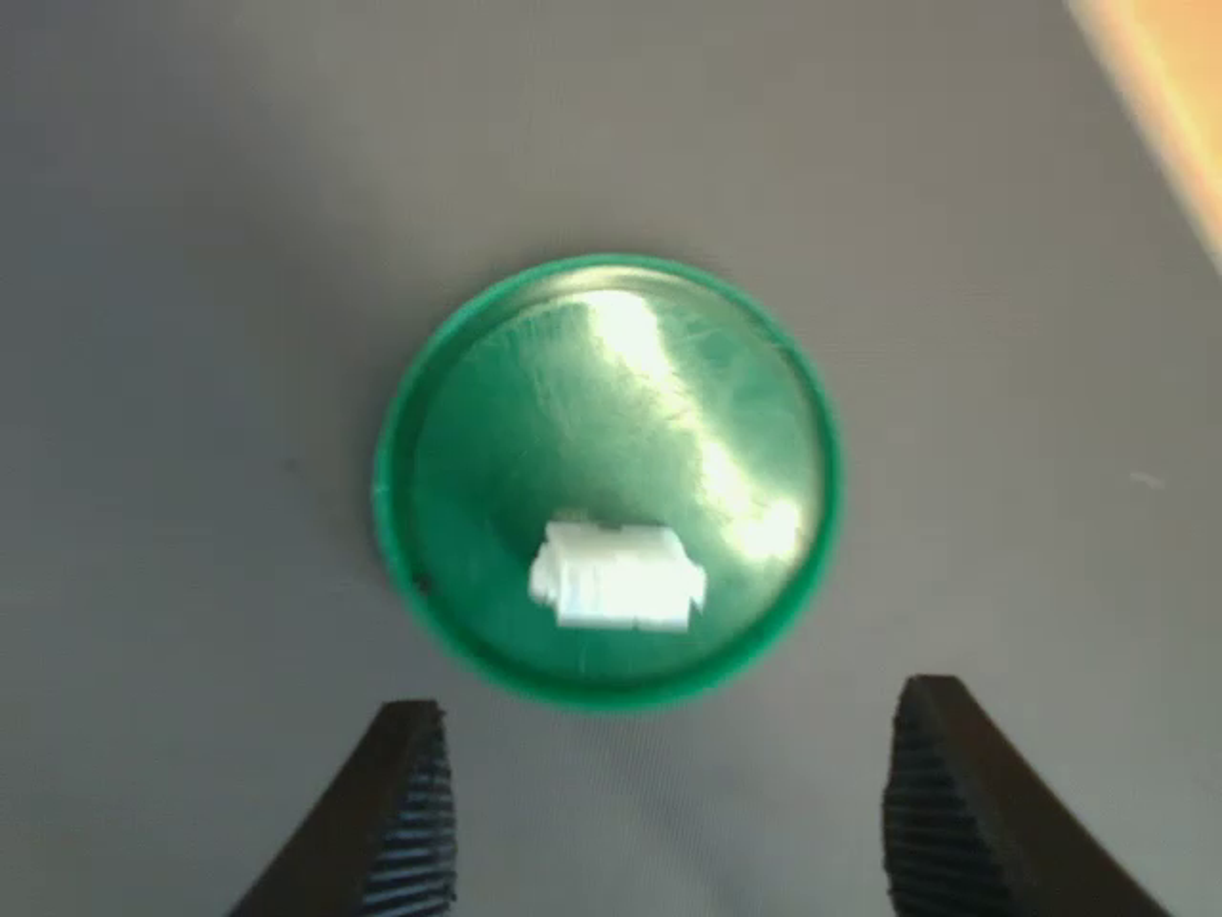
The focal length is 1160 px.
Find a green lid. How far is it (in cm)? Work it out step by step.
Location: (613, 390)
Opposite edges: (448, 320), (771, 643)
Size in the image = sqrt((771 - 448)**2 + (643 - 320)**2) = 457 px
Real size ~ 8.6 cm
Distance = focal length * real size / size in the image = 1160 * 8.6 / 457 = 21.8 cm
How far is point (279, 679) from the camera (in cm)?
22.0
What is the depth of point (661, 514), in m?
0.216
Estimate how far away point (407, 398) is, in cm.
20.4
